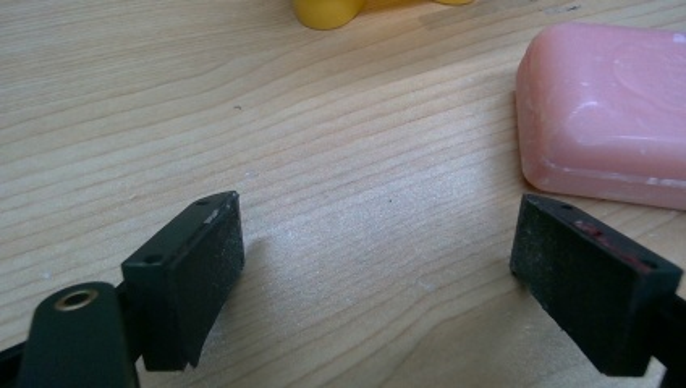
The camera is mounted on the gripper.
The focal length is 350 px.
The camera is separated from the spot at pixel (366, 172) by 0.117 metres.
The camera is separated from the spot at pixel (5, 113) by 0.127 metres.
The camera is separated from the spot at pixel (626, 136) by 0.091 metres.
